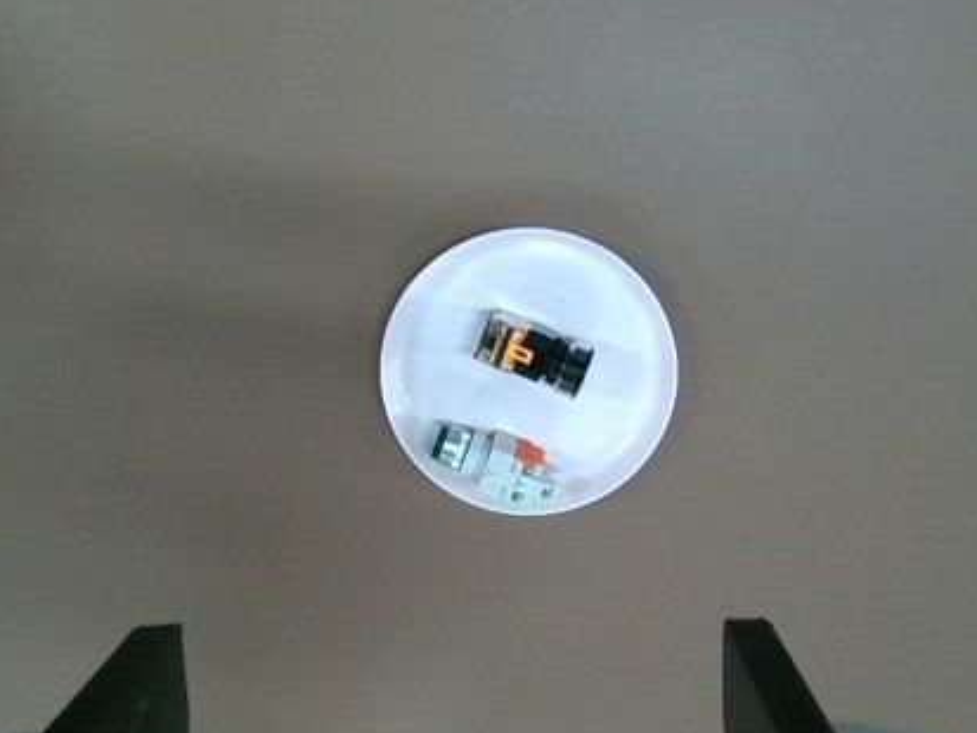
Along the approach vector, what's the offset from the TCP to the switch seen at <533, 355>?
~0.389 metres

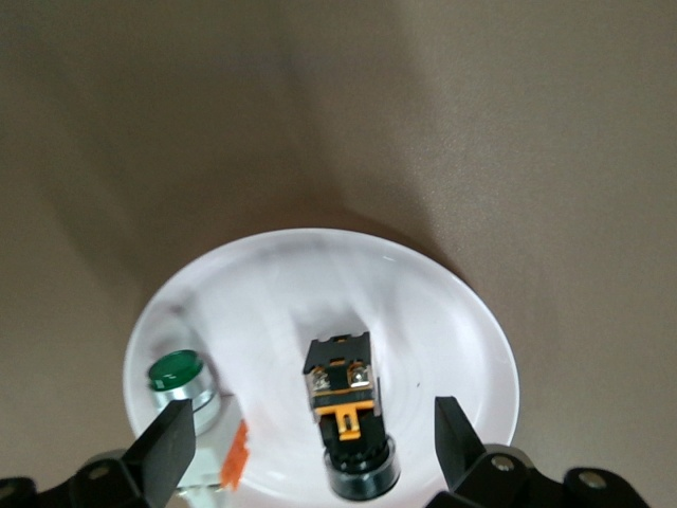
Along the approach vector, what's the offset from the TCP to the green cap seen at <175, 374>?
~0.020 metres

